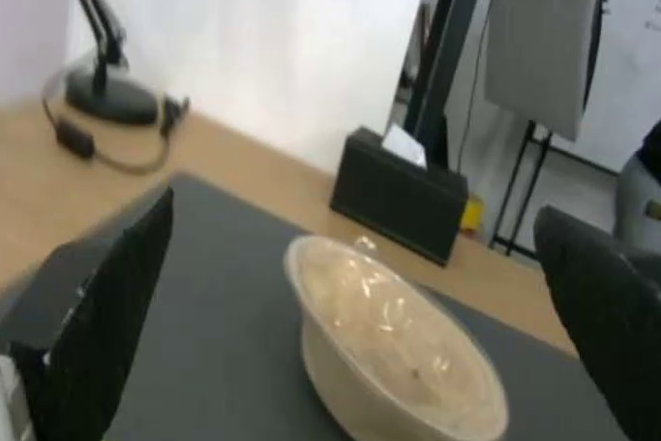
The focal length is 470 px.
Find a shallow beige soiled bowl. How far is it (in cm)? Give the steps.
Pixel: (394, 366)
Edge pixels: (321, 401), (442, 309)
Size in pixels = √((442 − 321)² + (401 − 309)²) = 152 px
True size ≈ 13.4 cm
Depth = focal length × true size / size in pixels = 470 × 13.4 / 152 = 41.4 cm
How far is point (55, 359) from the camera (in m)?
0.077
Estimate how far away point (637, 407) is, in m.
0.091
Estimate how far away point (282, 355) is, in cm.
43.3
